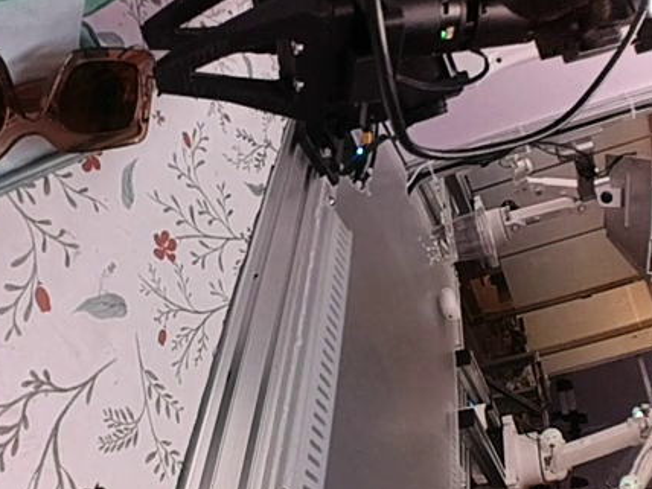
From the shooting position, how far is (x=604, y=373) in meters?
3.281

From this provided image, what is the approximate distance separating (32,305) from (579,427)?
3.693 meters

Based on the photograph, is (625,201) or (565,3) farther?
(625,201)

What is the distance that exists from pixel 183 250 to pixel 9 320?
0.118 metres

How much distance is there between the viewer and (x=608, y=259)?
440.1 cm

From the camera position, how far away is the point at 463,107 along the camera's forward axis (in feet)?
2.485

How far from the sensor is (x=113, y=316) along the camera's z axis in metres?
0.217

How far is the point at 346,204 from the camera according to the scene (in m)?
0.527

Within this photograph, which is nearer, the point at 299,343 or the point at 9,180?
the point at 9,180

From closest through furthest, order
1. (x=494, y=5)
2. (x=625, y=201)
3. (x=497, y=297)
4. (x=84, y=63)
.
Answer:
(x=84, y=63) < (x=494, y=5) < (x=625, y=201) < (x=497, y=297)

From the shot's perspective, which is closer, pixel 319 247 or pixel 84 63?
pixel 84 63

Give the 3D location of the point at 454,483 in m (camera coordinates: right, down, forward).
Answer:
(0.172, 0.310, 0.618)

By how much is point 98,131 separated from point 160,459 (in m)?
0.149

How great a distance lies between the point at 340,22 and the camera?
0.644 feet

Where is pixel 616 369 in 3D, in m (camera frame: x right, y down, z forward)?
(2.088, 0.872, 3.262)

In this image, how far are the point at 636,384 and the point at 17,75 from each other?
3887mm

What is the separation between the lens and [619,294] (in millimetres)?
4407

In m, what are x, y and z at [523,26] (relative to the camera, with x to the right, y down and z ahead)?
(0.104, -0.114, 0.244)

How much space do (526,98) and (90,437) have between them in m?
0.736

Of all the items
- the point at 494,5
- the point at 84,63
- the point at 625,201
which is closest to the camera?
the point at 84,63

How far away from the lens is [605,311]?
14.726ft

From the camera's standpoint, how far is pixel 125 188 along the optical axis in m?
0.247

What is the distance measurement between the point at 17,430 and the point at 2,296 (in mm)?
50
